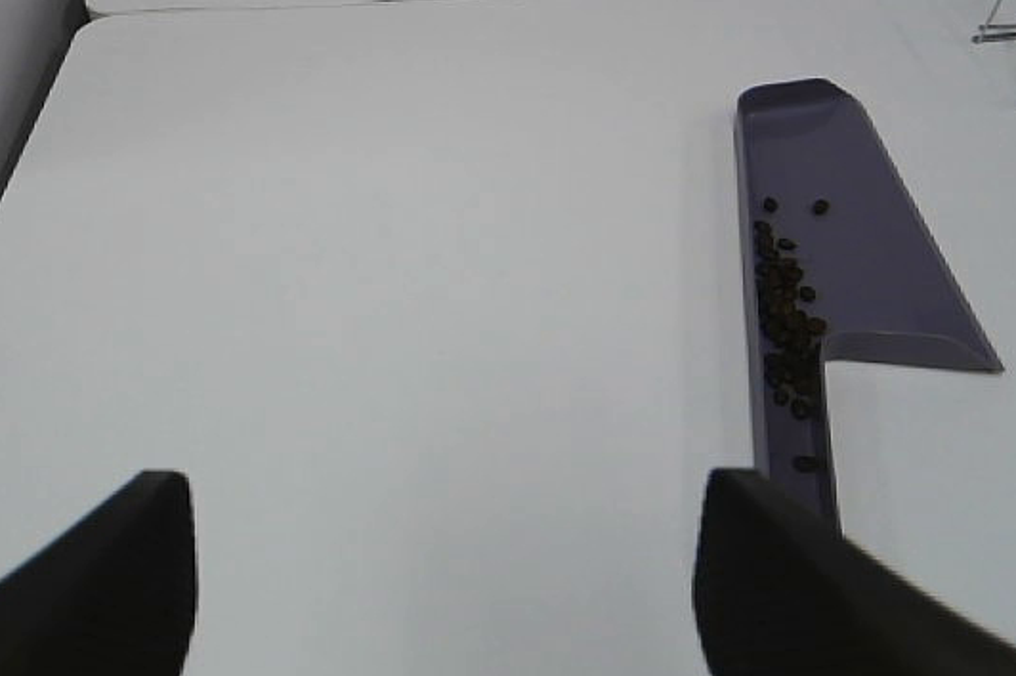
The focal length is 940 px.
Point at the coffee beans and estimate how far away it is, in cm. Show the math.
Pixel: (783, 319)
Edges: (758, 322), (819, 317)
Size in pixels = sqrt((819 - 758)**2 + (322 - 317)**2) = 61 px
True size ~ 2.9 cm
Distance = focal length * true size / size in pixels = 940 * 2.9 / 61 = 44.7 cm
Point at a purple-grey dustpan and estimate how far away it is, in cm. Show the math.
Pixel: (858, 256)
Edges: (745, 308), (960, 296)
Size in pixels = sqrt((960 - 745)**2 + (308 - 296)**2) = 215 px
True size ~ 11.4 cm
Distance = focal length * true size / size in pixels = 940 * 11.4 / 215 = 49.8 cm
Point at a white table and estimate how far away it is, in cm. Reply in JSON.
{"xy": [373, 256], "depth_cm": 51.0}
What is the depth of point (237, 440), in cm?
43.6
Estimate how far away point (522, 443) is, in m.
0.430
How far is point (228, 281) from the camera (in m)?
0.502
